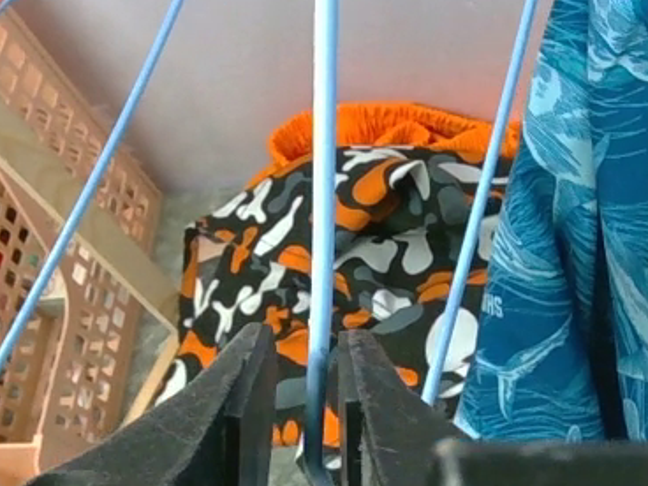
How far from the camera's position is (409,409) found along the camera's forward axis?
9.7 cm

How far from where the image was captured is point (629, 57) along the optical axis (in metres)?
0.216

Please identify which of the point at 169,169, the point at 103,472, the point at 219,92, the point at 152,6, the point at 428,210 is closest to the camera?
the point at 103,472

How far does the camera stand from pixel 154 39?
566 millimetres

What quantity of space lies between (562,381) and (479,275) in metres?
0.154

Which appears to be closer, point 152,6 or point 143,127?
point 152,6

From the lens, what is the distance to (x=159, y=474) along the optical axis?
0.076 meters

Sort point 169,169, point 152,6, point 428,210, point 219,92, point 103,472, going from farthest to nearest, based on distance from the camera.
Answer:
point 169,169, point 219,92, point 152,6, point 428,210, point 103,472

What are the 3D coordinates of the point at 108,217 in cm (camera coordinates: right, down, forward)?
(-14.1, -1.7, 50.2)

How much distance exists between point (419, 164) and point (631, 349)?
21.9cm

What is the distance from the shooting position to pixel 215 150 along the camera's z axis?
0.669 metres

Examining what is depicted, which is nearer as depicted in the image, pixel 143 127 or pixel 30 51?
pixel 30 51

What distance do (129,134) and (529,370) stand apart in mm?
462

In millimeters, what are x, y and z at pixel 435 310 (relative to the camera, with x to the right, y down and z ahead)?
(61, 37, 418)

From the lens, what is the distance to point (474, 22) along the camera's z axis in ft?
1.691

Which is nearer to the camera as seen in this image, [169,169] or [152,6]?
[152,6]

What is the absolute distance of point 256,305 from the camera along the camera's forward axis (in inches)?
20.68

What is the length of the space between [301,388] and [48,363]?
283 millimetres

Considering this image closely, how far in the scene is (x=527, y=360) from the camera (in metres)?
0.299

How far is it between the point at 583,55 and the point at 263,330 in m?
0.163

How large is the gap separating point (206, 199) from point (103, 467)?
2.066ft

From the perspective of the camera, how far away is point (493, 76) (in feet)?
1.809

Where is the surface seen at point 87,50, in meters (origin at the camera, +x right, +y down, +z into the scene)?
(-0.179, -0.146, 0.582)
